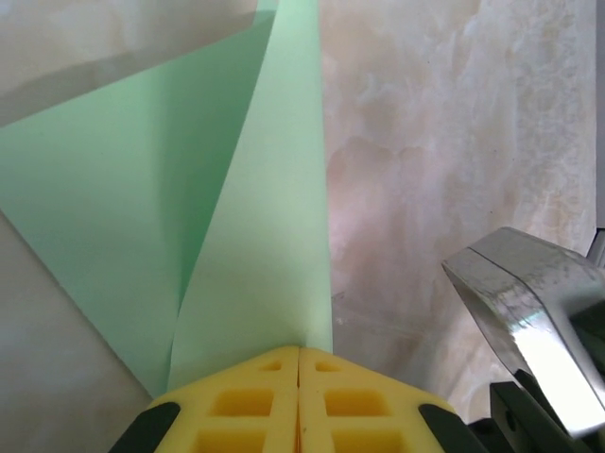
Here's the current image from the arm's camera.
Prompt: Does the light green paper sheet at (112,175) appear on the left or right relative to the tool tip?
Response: Confirmed: left.

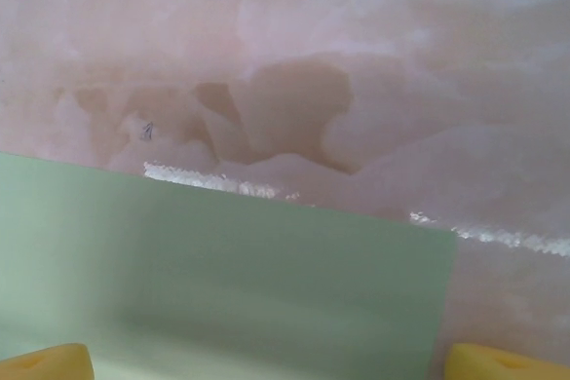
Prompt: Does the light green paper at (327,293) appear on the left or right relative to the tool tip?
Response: Confirmed: right.

